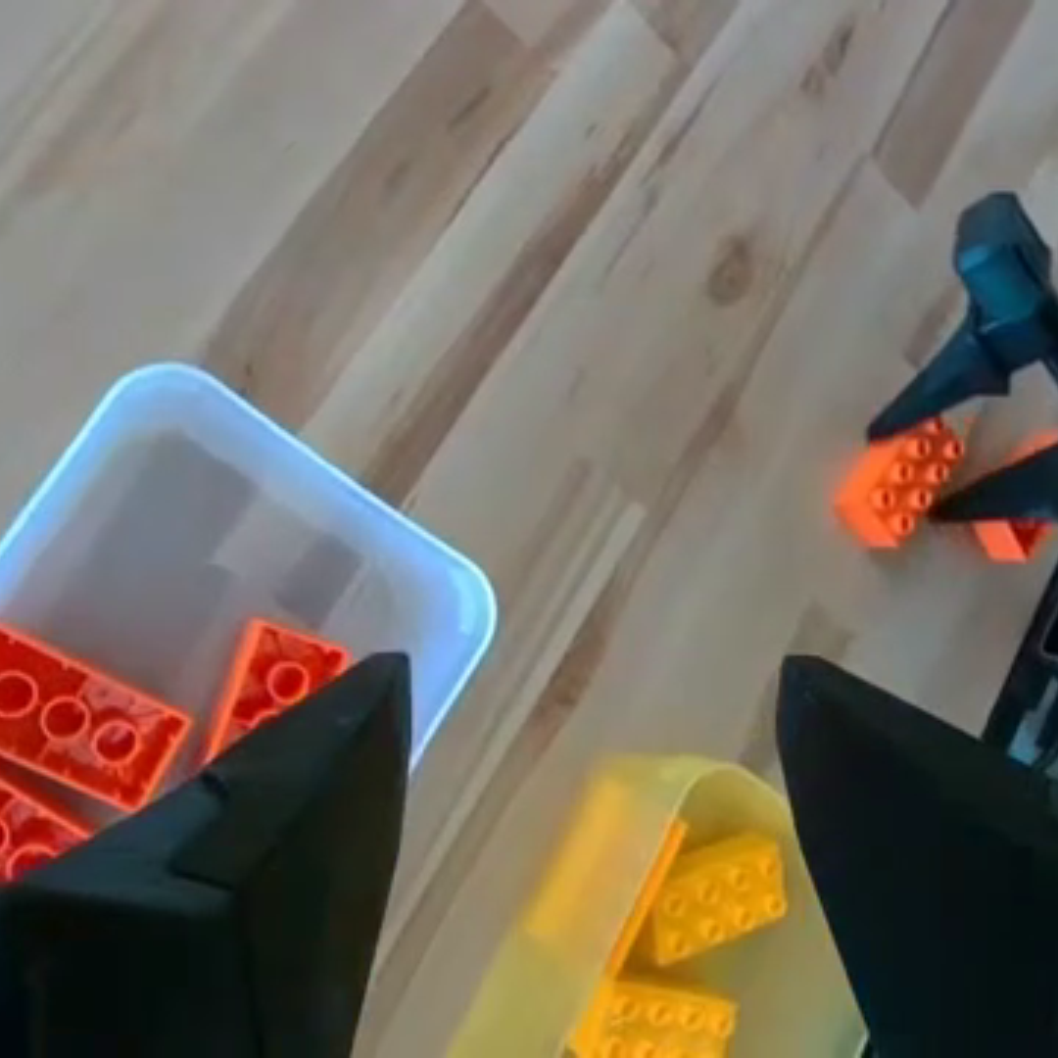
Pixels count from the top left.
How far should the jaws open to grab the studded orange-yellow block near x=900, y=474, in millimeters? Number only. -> 41
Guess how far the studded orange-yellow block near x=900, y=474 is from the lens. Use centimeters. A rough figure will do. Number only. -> 44
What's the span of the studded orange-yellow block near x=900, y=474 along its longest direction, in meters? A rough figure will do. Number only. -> 0.07
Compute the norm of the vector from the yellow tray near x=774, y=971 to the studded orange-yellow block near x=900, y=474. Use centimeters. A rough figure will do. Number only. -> 23
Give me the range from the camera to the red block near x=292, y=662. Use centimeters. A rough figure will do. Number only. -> 30
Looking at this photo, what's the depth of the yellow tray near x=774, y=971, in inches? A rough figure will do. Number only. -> 17
